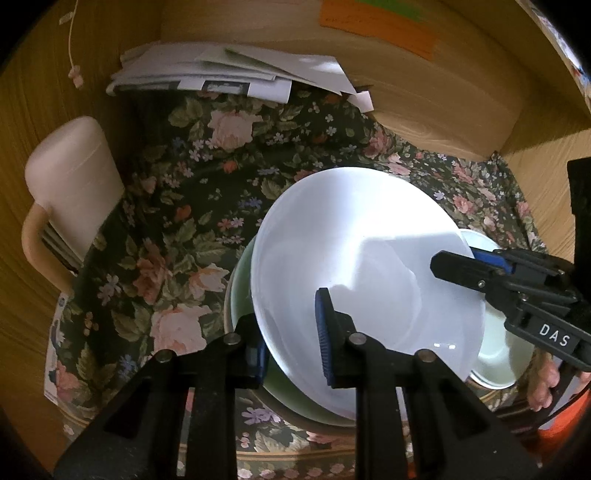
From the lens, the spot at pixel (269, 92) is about 17.9cm away.
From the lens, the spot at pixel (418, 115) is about 35.6cm away.
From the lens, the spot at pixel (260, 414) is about 12.4cm away.
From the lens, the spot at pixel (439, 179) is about 35.8cm away.
